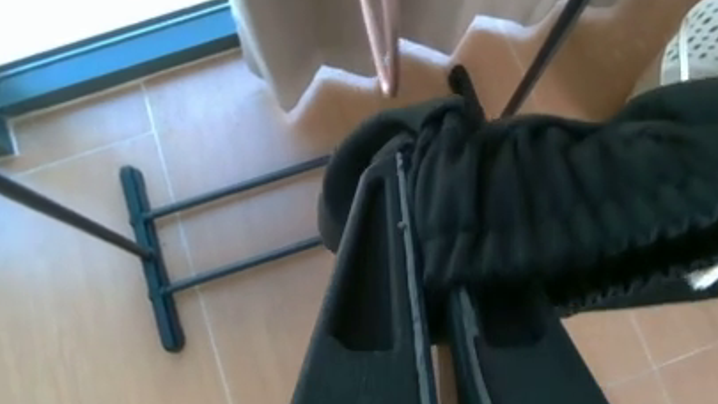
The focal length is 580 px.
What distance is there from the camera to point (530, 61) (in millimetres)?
1347

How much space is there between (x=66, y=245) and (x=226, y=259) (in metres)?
0.347

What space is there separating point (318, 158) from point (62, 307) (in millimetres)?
621

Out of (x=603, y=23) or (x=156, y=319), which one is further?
(x=603, y=23)

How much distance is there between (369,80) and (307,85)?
5.97 inches

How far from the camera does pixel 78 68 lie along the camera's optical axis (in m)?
1.289

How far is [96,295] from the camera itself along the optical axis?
1238mm

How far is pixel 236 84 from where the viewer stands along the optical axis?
133.8cm

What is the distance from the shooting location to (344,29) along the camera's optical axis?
1.115 metres

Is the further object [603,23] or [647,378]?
[603,23]

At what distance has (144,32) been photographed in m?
1.303

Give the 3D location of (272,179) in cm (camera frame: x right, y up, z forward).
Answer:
(-18.7, 5.0, 127.7)

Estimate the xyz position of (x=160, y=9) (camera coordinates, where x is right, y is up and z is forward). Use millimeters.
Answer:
(-435, 425, 1288)

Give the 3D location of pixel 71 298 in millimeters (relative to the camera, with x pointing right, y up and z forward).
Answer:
(-602, -203, 1237)

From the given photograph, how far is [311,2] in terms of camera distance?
1.050 metres

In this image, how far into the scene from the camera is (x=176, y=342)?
3.900 feet

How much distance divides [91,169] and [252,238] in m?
0.394

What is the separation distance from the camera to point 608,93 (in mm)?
1324

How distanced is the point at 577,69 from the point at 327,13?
0.627m

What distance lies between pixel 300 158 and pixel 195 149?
0.234m
